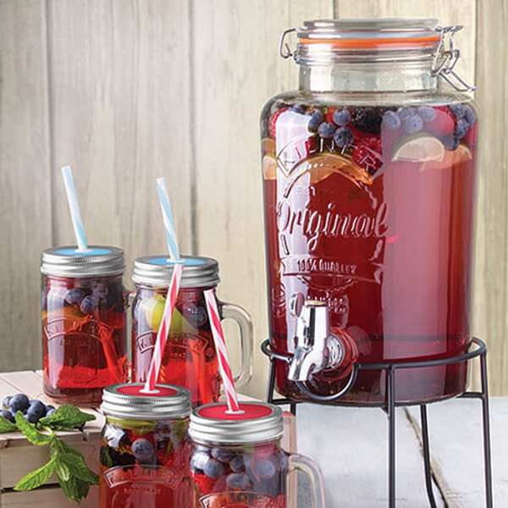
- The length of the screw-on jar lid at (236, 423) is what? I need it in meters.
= 0.07
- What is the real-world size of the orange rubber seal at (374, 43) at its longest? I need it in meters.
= 0.11
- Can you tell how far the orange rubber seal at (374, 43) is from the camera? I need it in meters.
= 1.35
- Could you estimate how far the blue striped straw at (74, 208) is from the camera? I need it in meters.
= 1.52
